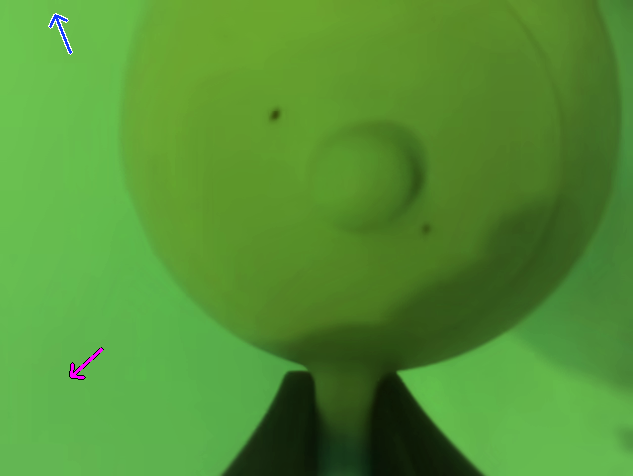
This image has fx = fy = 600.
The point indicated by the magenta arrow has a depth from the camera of 234 mm.
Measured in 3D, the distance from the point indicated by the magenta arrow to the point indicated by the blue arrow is 131 mm.
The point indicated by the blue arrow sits 198 mm from the camera.
